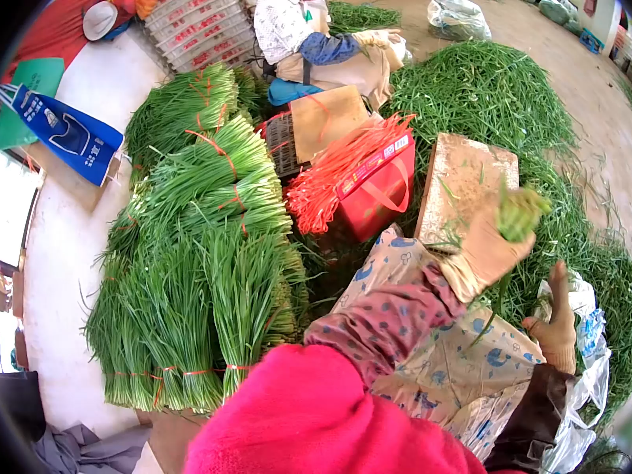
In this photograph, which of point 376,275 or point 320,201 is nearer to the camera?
point 376,275

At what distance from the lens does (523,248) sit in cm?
19.5

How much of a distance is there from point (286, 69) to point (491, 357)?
1.271 metres

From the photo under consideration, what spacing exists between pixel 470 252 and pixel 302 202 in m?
0.451

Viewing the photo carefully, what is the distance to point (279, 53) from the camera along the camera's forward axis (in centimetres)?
81.4

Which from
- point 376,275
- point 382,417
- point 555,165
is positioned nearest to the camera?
point 382,417

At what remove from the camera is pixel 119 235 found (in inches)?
28.81

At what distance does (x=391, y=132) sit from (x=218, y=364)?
0.790m

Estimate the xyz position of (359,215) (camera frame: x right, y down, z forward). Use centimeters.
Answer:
(13.3, -6.7, 73.4)

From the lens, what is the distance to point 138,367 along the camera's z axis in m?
0.495

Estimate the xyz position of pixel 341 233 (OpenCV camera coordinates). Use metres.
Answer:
(0.112, -0.014, 1.062)

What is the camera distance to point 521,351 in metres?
0.382

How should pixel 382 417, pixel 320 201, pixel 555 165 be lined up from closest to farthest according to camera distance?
pixel 382 417 < pixel 320 201 < pixel 555 165

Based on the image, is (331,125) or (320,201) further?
(331,125)

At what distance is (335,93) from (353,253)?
2.253ft

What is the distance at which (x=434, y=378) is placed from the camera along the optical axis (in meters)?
0.424

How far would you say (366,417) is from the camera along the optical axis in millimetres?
186

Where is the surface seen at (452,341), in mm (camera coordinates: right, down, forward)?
(329, 257, 481)

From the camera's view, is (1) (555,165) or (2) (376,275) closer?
(2) (376,275)

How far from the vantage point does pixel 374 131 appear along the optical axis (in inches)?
24.65

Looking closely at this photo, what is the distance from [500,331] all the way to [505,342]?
0.118ft

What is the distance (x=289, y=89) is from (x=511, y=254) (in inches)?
44.48

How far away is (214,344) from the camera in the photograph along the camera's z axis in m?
0.560
